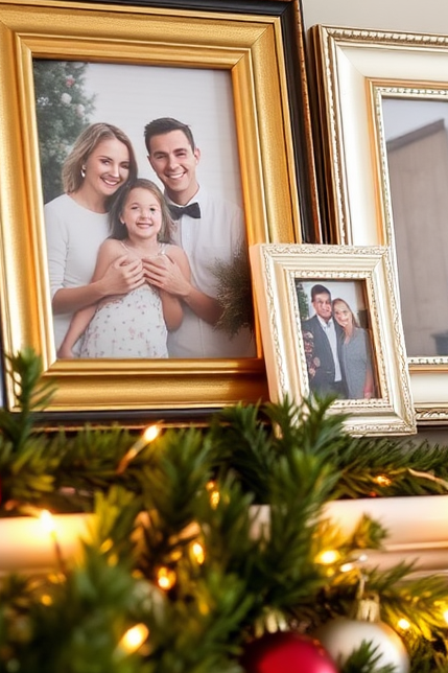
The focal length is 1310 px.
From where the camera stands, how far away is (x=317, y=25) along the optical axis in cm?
102

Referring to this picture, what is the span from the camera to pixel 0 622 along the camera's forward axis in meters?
0.59

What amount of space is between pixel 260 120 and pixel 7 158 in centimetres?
19

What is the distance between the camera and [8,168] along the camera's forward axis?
0.92m

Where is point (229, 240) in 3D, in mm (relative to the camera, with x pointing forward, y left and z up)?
(971, -4, 71)

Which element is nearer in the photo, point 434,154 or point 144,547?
point 144,547

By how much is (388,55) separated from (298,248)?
0.62 ft

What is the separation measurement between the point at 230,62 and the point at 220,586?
1.55 ft

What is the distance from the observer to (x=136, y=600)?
2.15 feet

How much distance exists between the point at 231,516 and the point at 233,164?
362 mm

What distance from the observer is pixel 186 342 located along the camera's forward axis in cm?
94

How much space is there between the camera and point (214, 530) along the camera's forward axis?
0.70 m

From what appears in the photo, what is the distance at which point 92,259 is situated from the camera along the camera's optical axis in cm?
93

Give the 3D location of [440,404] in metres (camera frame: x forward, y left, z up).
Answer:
(0.99, -0.17, -0.05)

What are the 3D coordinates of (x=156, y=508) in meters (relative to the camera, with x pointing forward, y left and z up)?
(0.72, 0.04, -0.09)

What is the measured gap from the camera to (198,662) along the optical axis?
2.06 ft

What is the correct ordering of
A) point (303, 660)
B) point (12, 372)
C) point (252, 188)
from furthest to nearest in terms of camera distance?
point (252, 188) → point (12, 372) → point (303, 660)

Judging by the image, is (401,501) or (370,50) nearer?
(401,501)

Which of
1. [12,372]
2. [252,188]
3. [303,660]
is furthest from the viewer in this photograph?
[252,188]

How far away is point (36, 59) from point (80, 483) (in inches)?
13.0

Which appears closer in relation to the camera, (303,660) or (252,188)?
(303,660)

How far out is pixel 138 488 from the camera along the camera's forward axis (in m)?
0.78

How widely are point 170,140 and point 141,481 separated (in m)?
0.31
